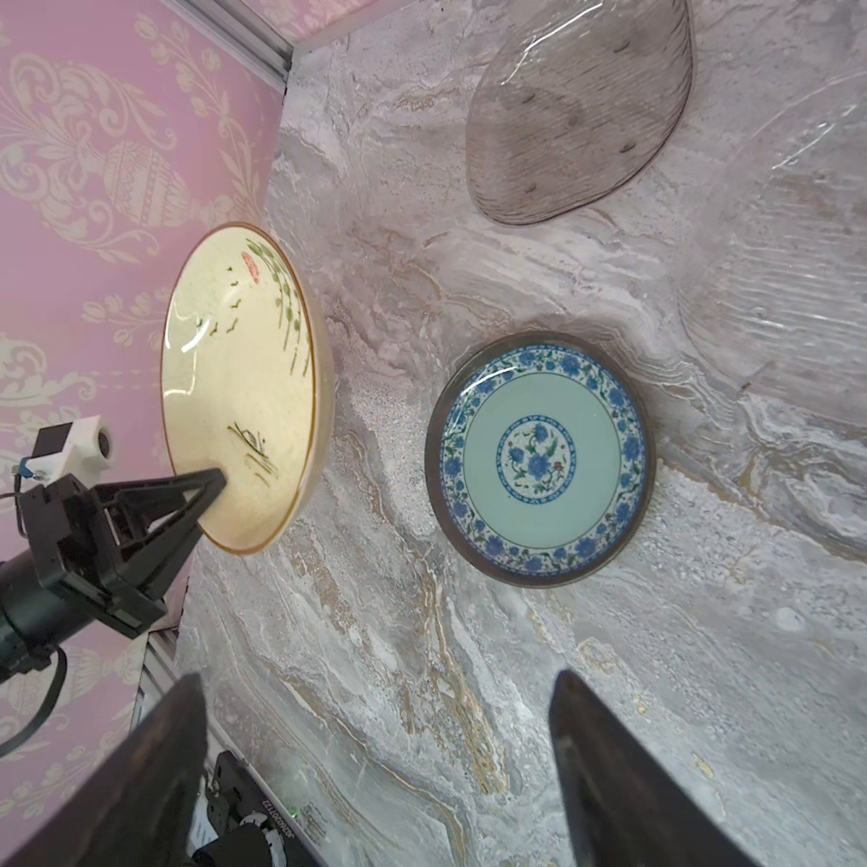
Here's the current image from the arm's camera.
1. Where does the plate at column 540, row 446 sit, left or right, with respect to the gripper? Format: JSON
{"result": "right"}
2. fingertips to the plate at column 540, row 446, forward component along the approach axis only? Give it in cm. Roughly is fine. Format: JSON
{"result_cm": 22}
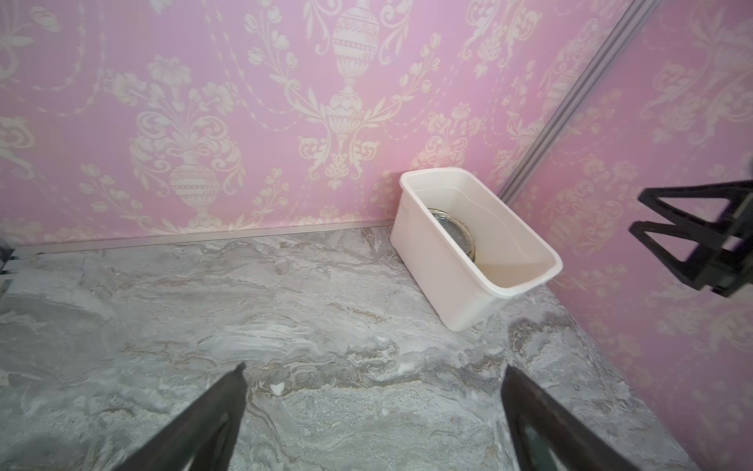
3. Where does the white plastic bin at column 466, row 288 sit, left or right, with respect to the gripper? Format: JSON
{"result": "right"}
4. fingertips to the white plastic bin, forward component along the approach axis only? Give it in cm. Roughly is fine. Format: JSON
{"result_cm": 32}
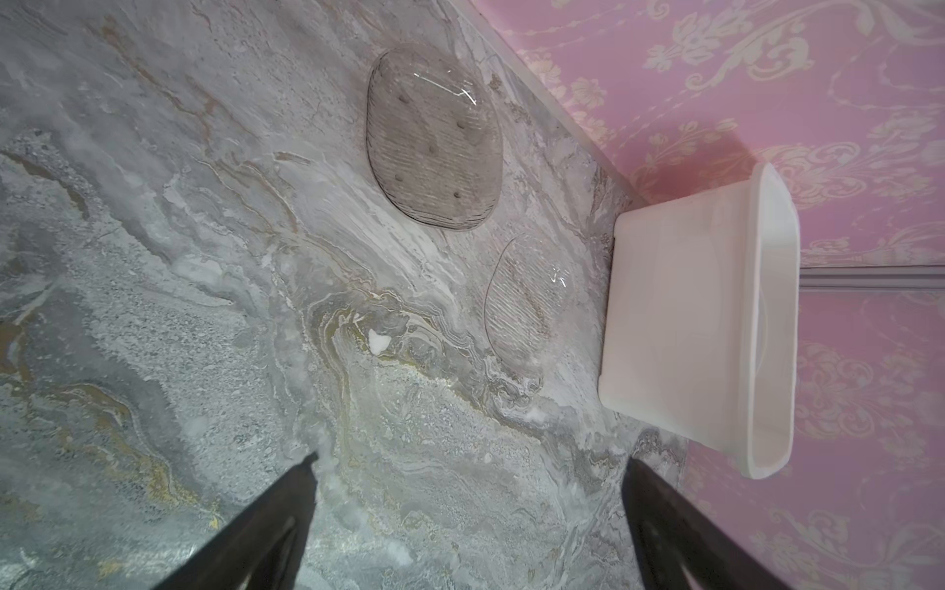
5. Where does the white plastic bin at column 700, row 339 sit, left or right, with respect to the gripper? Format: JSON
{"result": "right"}
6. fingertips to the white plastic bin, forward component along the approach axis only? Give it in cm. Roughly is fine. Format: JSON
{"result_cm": 25}
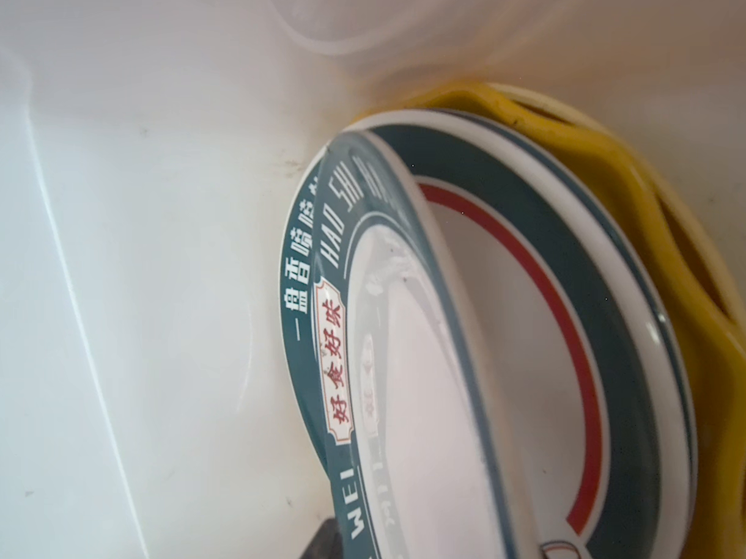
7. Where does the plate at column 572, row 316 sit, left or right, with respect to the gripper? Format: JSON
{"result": "right"}
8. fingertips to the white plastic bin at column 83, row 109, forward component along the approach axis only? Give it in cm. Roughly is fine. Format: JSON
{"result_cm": 10}
